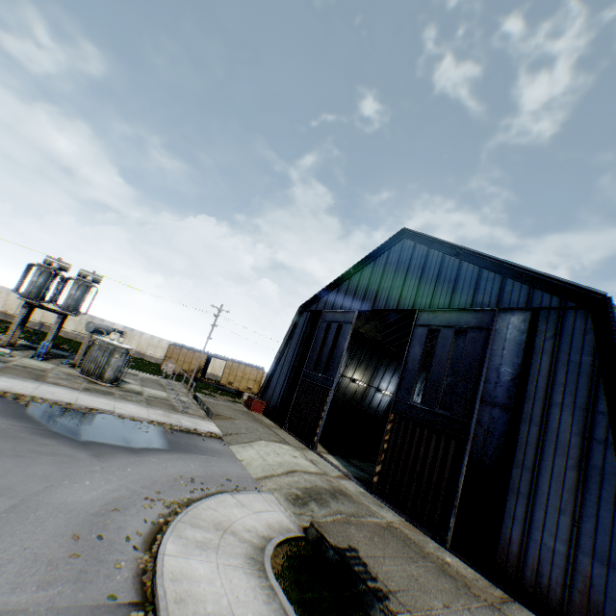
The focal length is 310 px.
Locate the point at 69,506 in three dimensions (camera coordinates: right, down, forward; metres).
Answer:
(-6.47, 5.39, 8.36)

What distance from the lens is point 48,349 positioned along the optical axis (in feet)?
80.9

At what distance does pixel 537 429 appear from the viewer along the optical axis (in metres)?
11.8

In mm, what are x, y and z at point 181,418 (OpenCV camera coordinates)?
(-8264, 7195, 20109)

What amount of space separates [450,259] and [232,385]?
102 feet

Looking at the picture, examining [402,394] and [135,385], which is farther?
[135,385]

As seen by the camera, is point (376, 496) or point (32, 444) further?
point (376, 496)

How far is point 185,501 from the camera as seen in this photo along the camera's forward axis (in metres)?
10.6

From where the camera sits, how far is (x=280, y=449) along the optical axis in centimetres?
1869

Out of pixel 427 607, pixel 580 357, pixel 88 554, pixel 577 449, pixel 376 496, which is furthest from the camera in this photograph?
pixel 376 496

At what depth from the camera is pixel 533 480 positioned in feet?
37.0

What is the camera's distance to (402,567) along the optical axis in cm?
977

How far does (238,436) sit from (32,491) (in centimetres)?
1237

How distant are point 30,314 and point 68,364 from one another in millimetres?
4989

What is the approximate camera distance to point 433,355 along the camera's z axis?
16531 millimetres

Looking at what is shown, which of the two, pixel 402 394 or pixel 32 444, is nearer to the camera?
pixel 32 444

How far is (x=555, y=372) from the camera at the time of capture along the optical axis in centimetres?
1201

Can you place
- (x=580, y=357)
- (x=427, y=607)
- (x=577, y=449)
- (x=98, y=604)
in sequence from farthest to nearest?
(x=580, y=357), (x=577, y=449), (x=427, y=607), (x=98, y=604)

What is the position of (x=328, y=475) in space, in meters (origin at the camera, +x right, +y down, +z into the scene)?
(1.13, 9.15, 16.78)

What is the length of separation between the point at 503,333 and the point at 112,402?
21.5 metres

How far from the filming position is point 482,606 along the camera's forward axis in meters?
9.09

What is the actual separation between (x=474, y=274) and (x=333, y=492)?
43.4 ft

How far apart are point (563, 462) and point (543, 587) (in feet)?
13.1
